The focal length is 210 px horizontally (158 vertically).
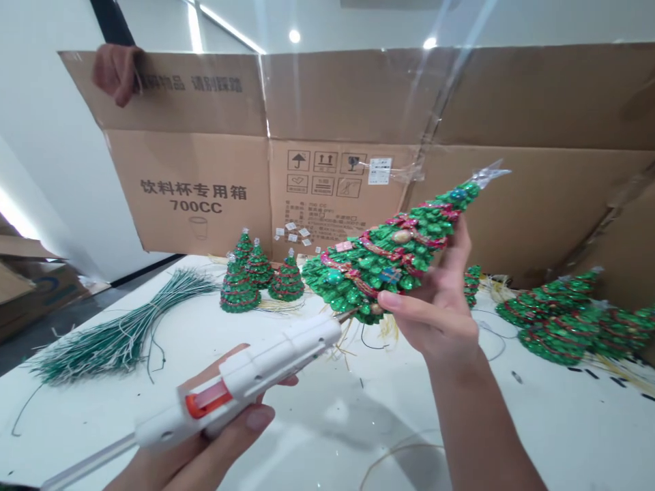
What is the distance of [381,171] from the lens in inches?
21.31

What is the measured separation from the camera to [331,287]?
0.177 meters

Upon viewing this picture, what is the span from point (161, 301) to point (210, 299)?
0.106 m

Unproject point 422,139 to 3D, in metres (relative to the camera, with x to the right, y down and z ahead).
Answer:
(0.214, -0.318, 0.491)

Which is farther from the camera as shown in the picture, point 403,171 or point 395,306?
point 403,171

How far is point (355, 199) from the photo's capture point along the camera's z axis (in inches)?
23.15

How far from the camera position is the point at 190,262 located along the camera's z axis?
67.5cm

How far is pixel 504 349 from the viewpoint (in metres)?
0.487

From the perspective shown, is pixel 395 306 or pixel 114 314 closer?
pixel 395 306

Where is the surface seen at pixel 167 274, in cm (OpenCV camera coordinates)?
(-47.7, 11.5, 61.4)

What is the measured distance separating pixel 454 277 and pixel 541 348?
515mm

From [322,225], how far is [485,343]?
1.774 ft

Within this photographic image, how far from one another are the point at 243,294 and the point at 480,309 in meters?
0.640

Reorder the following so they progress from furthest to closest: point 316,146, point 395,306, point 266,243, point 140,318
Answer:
point 266,243 > point 316,146 > point 140,318 > point 395,306

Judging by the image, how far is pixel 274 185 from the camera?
61.2 cm

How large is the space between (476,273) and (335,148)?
0.547m

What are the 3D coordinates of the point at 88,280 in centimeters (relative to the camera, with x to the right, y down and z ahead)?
(-173.4, 34.0, 146.5)

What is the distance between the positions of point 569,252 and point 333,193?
2.272 ft

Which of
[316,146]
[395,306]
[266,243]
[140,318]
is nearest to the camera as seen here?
[395,306]

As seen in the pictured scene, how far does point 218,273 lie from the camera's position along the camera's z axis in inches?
25.62

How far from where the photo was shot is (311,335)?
132 millimetres

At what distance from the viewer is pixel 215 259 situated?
73.3 centimetres
